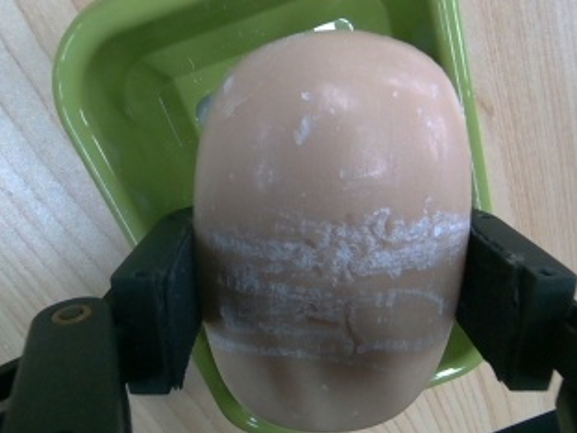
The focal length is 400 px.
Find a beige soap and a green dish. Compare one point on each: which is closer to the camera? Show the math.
Beige soap: pixel (331, 180), depth ≈ 7.0 cm
Green dish: pixel (148, 50), depth ≈ 10.7 cm
Comparison: 7.0 < 10.7
Answer: beige soap
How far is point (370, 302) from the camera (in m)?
0.08
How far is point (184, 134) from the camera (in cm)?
12.2
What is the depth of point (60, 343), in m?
0.06
